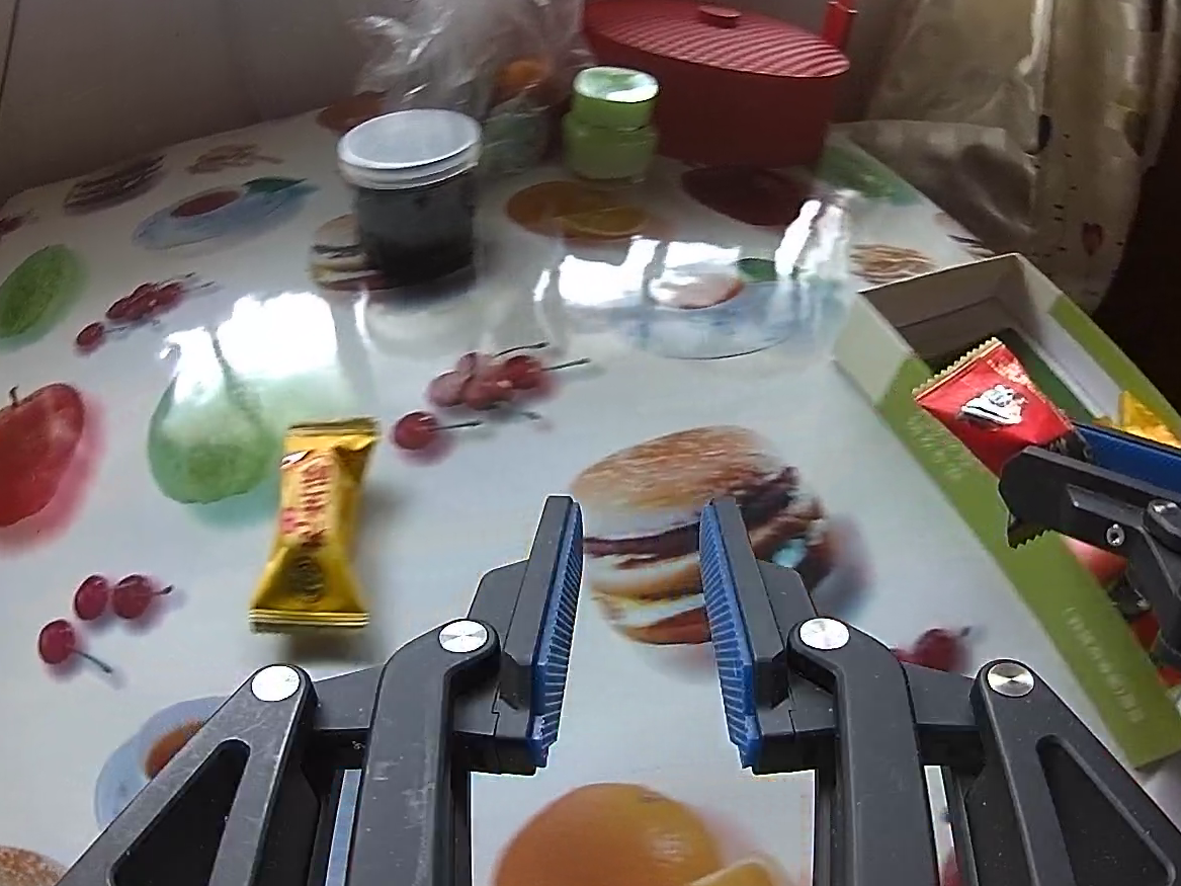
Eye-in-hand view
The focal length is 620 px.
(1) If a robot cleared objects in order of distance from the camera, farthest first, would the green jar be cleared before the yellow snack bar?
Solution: yes
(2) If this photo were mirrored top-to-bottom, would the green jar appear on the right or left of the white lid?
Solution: right
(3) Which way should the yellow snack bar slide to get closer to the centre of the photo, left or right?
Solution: right
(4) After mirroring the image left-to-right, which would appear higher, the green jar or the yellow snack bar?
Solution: the green jar
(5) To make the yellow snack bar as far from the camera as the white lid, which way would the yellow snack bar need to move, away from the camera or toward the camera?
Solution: away from the camera
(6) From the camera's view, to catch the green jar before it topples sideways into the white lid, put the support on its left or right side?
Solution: left
